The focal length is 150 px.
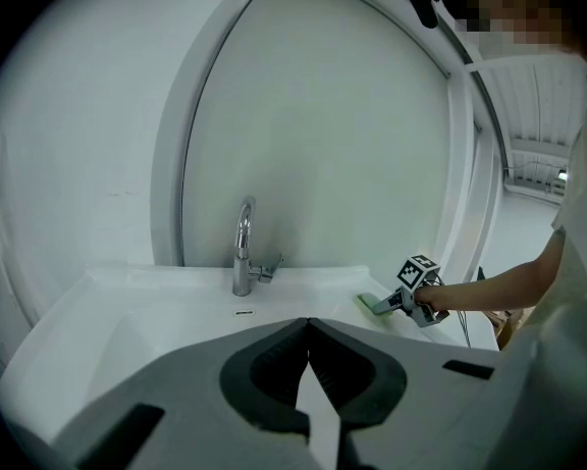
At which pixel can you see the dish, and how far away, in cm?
(371, 303), 42.3 cm

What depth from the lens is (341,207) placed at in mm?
639

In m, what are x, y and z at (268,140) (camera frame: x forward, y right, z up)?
(0.490, -0.090, 0.329)

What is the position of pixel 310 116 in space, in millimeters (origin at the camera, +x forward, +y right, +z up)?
(502, 56, 449)

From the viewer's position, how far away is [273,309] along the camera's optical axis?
385mm

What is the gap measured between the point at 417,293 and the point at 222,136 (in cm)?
71.2

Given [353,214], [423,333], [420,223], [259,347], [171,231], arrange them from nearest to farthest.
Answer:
[259,347] → [423,333] → [171,231] → [353,214] → [420,223]

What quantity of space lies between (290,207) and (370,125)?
53.3cm

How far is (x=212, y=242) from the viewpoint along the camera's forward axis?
524mm

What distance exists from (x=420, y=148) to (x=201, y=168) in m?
1.131

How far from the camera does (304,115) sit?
496 millimetres

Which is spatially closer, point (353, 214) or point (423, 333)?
point (423, 333)

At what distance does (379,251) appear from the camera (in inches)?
30.60

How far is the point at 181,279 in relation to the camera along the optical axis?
370mm

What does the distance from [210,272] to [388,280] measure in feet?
3.303

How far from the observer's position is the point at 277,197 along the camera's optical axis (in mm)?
552

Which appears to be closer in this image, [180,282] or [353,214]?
[180,282]

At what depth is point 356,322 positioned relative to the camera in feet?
1.203
